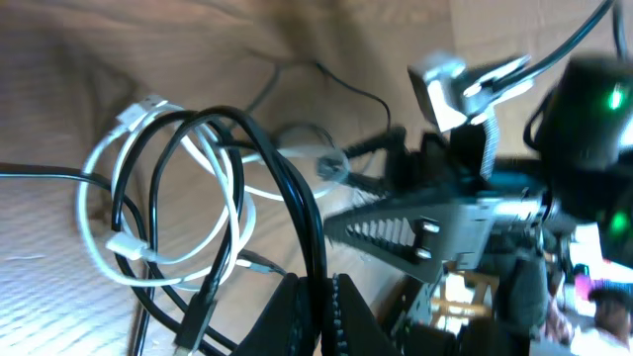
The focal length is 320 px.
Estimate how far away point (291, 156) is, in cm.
30.9
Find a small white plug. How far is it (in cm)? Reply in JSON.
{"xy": [124, 243], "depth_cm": 17.6}
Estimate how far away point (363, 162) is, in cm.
40.6
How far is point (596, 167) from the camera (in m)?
0.203
